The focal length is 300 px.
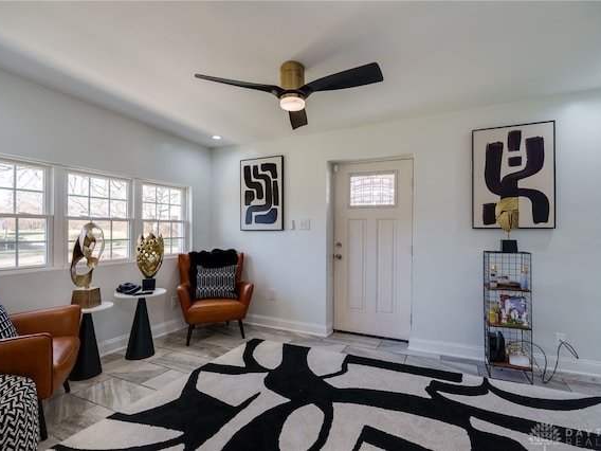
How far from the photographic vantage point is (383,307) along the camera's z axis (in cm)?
359

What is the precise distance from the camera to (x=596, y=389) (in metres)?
2.34

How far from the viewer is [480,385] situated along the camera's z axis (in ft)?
7.41

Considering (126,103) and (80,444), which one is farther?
(126,103)

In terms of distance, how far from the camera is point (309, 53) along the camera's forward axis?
2048mm

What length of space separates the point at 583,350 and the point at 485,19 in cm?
284

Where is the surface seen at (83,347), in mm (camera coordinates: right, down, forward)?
(-1843, 1038, 2590)

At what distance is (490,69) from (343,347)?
2.90 metres

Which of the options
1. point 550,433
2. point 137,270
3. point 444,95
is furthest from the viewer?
point 137,270

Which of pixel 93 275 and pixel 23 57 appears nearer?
pixel 23 57

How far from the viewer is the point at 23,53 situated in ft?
7.07

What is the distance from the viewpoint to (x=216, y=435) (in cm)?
175

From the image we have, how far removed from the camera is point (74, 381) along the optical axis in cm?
254

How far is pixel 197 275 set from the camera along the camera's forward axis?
371 centimetres

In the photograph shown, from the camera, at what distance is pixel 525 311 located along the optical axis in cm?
255

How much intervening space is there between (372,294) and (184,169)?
2.97 metres

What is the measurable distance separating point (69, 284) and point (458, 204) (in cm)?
384

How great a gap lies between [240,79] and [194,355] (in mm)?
2650

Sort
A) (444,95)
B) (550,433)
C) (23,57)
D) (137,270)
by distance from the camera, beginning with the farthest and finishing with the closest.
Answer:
(137,270), (444,95), (23,57), (550,433)

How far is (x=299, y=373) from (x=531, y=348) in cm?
204

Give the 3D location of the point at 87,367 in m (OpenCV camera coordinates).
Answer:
(-1.80, 1.20, 2.58)

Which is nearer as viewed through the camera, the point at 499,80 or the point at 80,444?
the point at 80,444

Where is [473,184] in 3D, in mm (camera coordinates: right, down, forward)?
(1718, -404, 2921)
